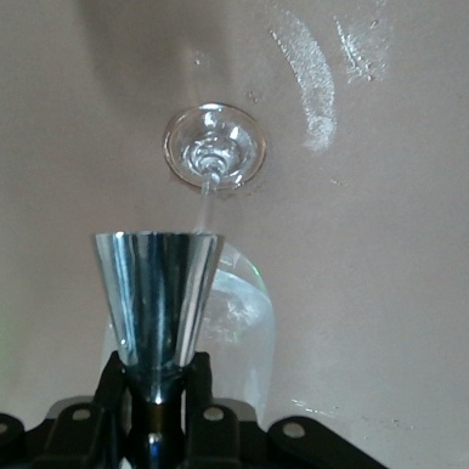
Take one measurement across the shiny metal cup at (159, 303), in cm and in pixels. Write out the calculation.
Real span ≈ 4.9 cm
Edges: (159, 232), (159, 403)
Apparent span = 403 − 232 = 171 px
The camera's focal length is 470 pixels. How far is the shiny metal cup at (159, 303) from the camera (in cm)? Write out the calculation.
Distance = focal length × real span ÷ apparent span = 470 × 4.9 ÷ 171 = 13.5 cm
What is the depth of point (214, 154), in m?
0.315
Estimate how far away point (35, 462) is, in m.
0.094
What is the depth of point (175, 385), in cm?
13.2
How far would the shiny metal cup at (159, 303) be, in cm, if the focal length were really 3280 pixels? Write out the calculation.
Distance = focal length × real span ÷ apparent span = 3280 × 4.9 ÷ 171 = 94.0 cm
